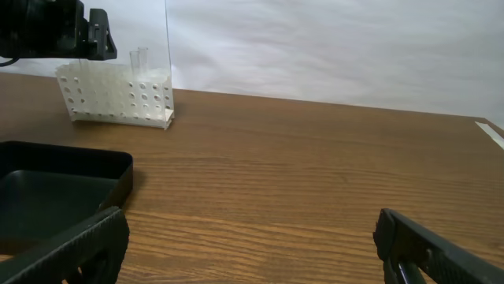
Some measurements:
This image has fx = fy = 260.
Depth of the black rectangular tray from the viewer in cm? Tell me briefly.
32.1 cm.

